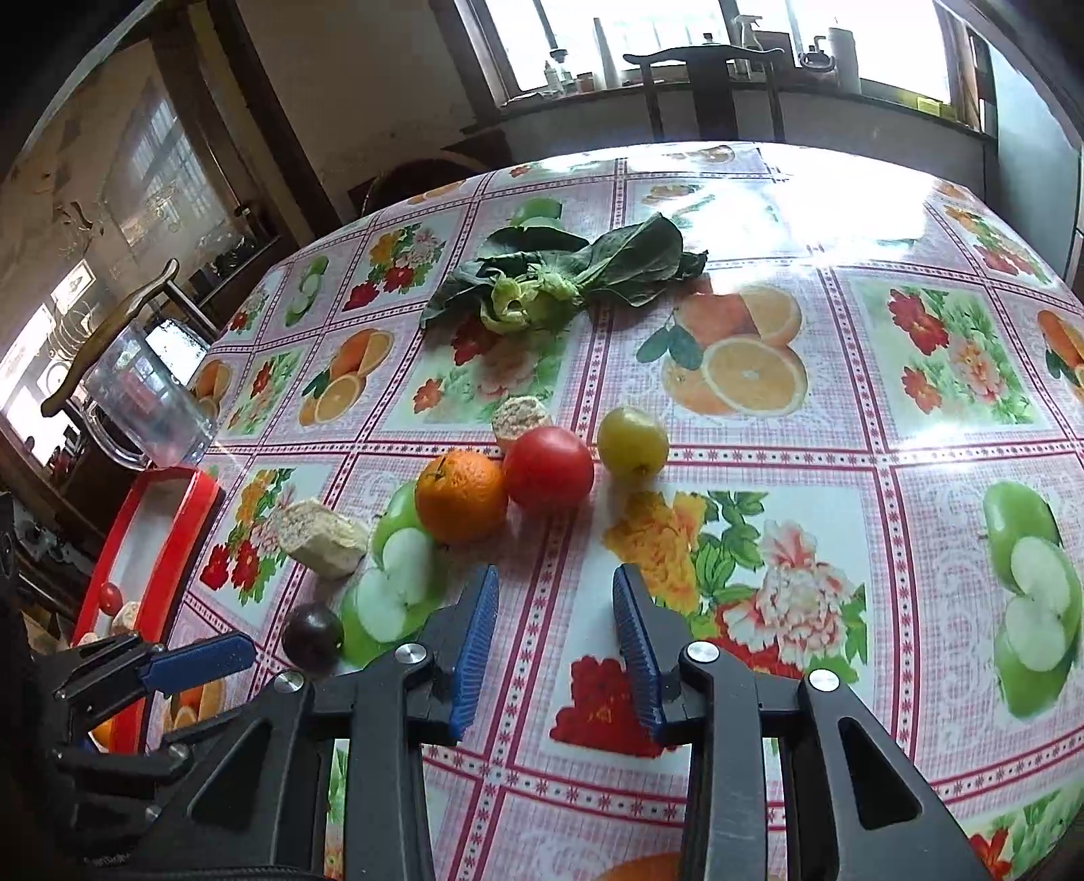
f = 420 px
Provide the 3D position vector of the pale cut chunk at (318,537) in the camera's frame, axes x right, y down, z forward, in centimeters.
[-9.0, 2.7, 14.1]
